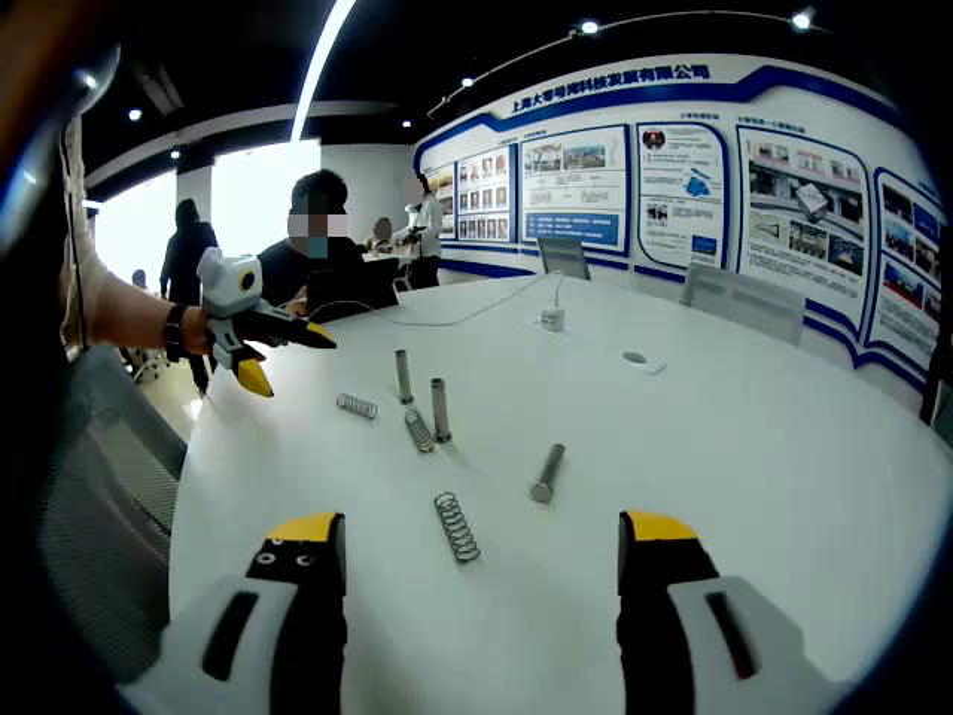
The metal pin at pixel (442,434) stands 2 inches high.
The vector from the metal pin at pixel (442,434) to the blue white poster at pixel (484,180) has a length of 138 inches.
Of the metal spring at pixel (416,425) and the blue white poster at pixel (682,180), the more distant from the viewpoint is the blue white poster.
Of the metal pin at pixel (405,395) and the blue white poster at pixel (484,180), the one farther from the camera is the blue white poster.
